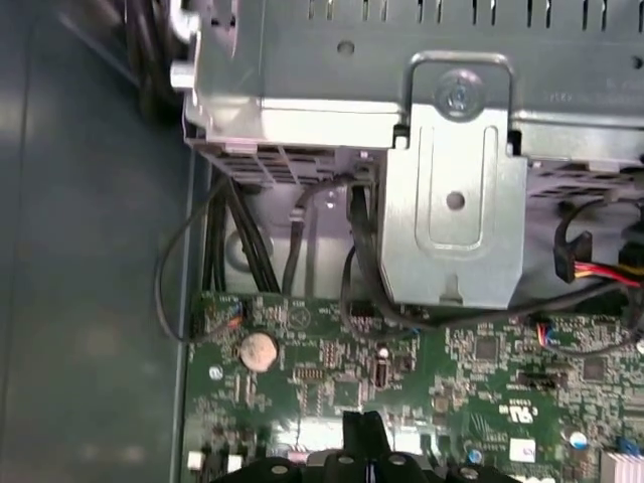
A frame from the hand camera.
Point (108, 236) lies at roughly 14 centimeters from the camera.
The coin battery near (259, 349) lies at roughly 21 centimeters from the camera.
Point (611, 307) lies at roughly 22 centimeters from the camera.
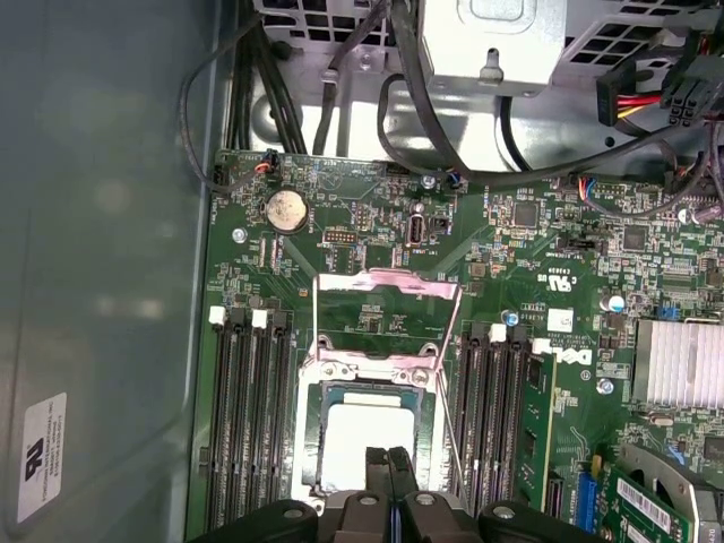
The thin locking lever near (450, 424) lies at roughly 23 centimeters from the camera.
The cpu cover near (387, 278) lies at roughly 23 centimeters from the camera.
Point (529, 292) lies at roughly 23 centimeters from the camera.
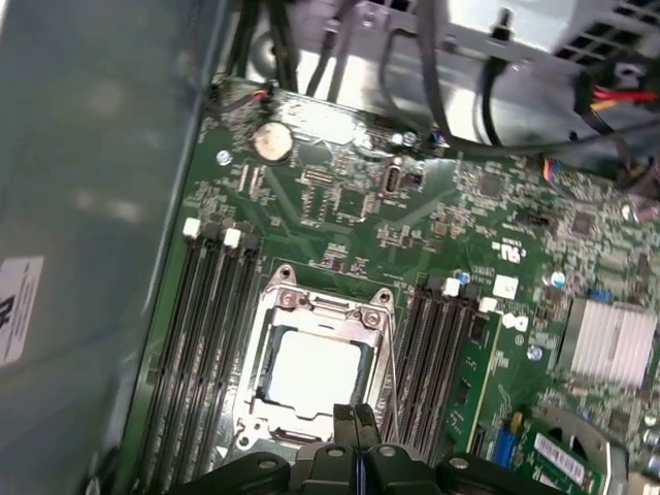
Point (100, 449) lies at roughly 20 centimeters from the camera.
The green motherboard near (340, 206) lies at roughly 22 centimeters from the camera.
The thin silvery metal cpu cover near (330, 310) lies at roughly 22 centimeters from the camera.
